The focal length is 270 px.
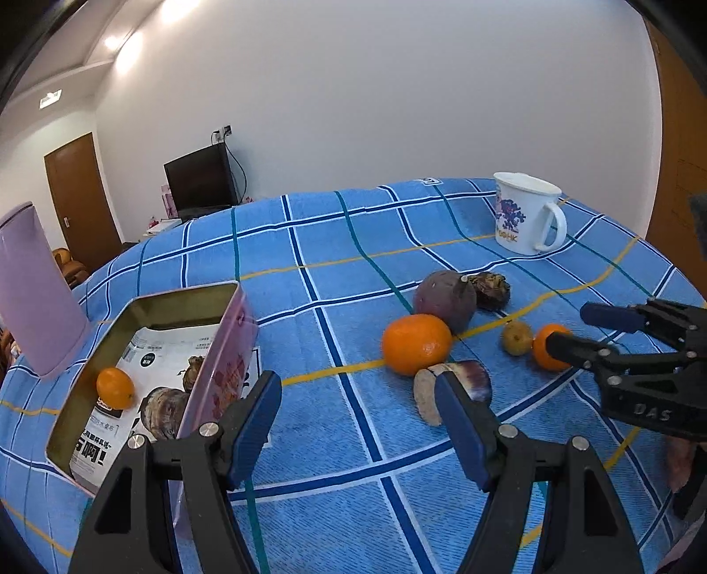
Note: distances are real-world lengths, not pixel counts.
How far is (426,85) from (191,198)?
175.4cm

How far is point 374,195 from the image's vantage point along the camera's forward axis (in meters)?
0.368

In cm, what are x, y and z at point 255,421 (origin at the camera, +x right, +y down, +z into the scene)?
(-3.5, 4.0, 8.3)

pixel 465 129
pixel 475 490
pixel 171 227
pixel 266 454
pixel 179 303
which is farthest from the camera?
pixel 171 227

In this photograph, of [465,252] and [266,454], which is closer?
[266,454]

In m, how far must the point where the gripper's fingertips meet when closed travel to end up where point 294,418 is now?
0.064

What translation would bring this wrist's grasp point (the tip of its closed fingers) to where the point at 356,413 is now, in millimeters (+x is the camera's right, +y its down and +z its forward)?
(0, 34, 32)

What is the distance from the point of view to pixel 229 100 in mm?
1232

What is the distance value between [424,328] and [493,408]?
72 mm

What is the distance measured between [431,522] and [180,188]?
2.332m

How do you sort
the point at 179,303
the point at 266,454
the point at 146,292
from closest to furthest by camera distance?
1. the point at 266,454
2. the point at 179,303
3. the point at 146,292

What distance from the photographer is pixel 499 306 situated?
0.224 meters

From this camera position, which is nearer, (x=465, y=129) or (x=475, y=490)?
(x=475, y=490)

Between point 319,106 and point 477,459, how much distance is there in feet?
5.016

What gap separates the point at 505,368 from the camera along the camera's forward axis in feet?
0.582

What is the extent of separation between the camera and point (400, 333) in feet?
0.563

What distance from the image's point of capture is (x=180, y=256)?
0.313m

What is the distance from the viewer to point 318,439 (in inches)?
5.85

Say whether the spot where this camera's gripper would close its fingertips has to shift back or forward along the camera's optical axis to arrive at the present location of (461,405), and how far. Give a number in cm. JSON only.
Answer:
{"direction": "back", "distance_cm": 4.3}

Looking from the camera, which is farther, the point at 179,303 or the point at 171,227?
the point at 171,227

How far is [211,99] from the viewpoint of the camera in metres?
1.254

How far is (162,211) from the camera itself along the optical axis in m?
2.137

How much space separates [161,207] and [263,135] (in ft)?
5.274

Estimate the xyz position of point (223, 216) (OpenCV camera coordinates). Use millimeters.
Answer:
(-192, -127, 344)

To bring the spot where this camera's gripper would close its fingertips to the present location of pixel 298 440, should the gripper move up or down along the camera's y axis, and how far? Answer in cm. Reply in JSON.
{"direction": "down", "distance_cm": 4.9}

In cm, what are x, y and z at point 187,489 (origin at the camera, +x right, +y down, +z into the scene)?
(-4.2, 4.6, 4.6)

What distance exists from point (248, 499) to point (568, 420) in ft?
0.686
